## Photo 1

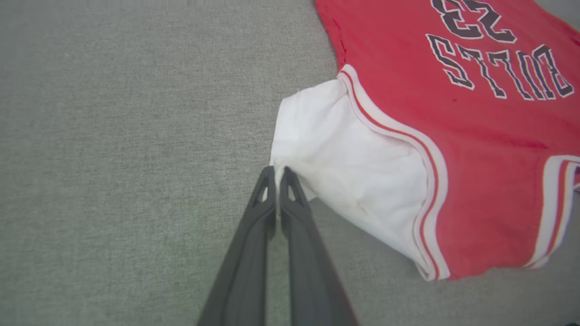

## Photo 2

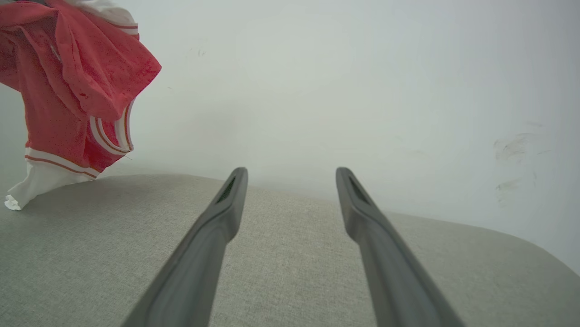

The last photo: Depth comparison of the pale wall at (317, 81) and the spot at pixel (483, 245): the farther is the pale wall at (317, 81).
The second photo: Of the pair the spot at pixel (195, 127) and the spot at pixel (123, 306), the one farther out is the spot at pixel (195, 127).
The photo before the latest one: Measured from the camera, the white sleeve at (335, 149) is 5.5in away.
